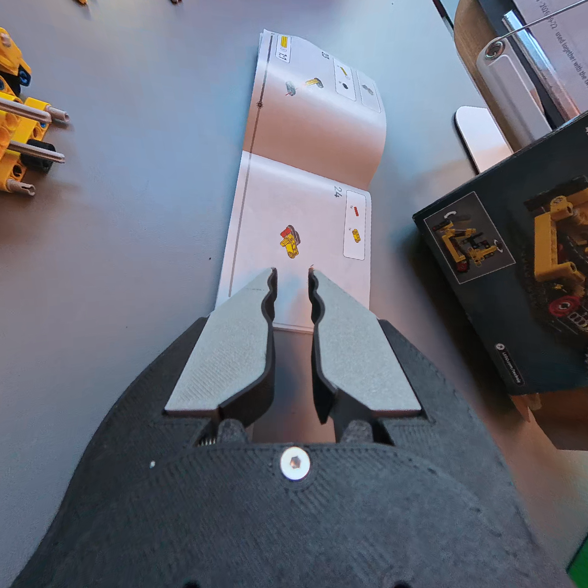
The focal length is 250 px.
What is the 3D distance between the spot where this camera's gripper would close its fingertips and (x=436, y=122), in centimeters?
25.3

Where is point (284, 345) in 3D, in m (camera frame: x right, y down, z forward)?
(-0.006, 0.031, 0.148)

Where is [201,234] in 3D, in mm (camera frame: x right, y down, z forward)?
(-56, -36, 149)

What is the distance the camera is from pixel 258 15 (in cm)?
21.3

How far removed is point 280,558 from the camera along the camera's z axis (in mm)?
39

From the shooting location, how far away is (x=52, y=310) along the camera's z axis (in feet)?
0.380

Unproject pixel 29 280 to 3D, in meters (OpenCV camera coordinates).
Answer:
(-0.124, -0.006, 0.116)

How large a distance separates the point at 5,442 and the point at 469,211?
0.877ft

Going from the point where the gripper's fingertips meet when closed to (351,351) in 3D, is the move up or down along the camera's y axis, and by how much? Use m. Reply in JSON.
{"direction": "down", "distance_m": 0.033}

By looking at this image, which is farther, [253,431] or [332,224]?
[332,224]

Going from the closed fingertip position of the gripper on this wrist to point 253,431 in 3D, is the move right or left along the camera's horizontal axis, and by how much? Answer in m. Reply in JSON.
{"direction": "left", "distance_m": 0.021}

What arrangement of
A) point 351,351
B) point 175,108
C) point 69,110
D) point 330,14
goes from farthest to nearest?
point 330,14 → point 175,108 → point 69,110 → point 351,351

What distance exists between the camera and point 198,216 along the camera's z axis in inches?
5.95

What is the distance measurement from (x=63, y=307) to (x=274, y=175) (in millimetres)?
141

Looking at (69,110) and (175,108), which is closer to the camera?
(69,110)

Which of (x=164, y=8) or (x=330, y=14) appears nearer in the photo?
(x=164, y=8)

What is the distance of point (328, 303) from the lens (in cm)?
10.3

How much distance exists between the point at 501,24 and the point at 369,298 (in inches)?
9.04

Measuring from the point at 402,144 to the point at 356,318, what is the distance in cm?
22.1

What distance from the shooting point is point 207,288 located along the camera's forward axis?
0.142m

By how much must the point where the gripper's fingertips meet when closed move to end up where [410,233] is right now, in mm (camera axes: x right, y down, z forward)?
(98, -37, 55)

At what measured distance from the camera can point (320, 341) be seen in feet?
0.280

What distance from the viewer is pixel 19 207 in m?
0.122

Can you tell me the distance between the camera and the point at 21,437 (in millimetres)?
102

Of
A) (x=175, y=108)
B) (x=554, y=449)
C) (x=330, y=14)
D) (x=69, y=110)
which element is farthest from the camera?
(x=330, y=14)

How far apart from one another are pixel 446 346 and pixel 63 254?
24.9 cm

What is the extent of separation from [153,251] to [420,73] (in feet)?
1.129
